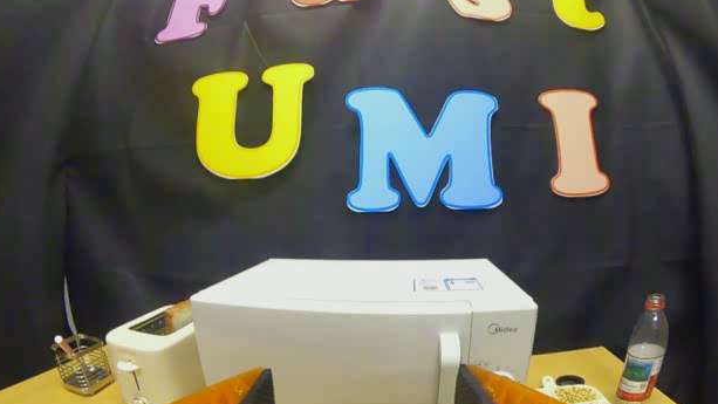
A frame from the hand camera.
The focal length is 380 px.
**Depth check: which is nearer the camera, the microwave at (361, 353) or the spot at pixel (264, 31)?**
the microwave at (361, 353)

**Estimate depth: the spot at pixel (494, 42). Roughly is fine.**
approximately 80 cm

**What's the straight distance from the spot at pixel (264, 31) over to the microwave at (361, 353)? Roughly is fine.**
approximately 89 cm

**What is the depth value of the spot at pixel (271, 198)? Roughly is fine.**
approximately 83 cm

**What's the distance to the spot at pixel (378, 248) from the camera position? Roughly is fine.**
approximately 79 cm

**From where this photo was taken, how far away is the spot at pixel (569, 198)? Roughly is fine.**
approximately 74 cm

